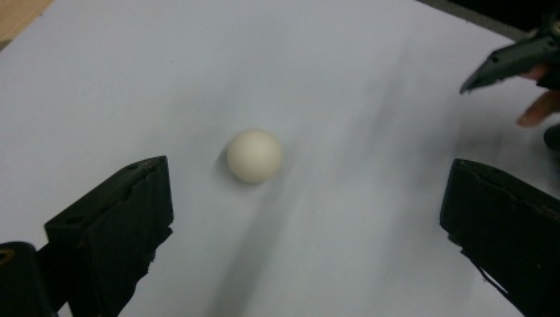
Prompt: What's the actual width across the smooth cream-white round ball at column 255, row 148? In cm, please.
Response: ~3.9 cm

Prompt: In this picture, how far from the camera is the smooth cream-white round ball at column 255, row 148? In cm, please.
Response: ~19.8 cm

